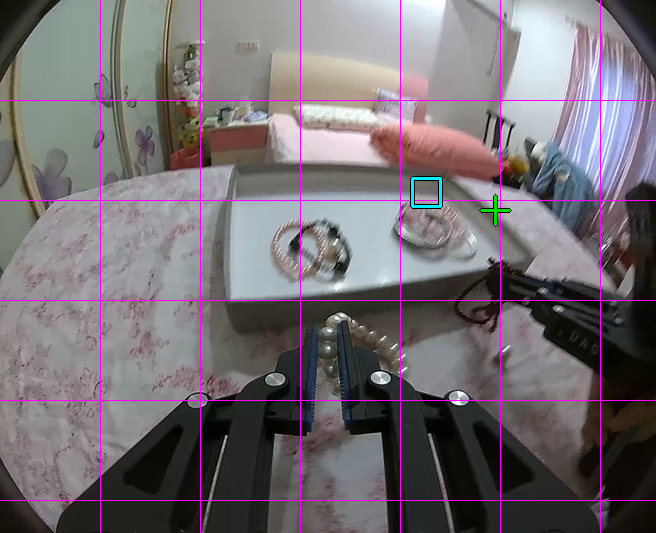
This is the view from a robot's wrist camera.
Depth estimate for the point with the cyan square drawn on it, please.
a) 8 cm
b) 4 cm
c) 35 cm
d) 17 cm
c)

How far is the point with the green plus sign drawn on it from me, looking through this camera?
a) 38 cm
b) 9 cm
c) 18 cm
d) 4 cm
a)

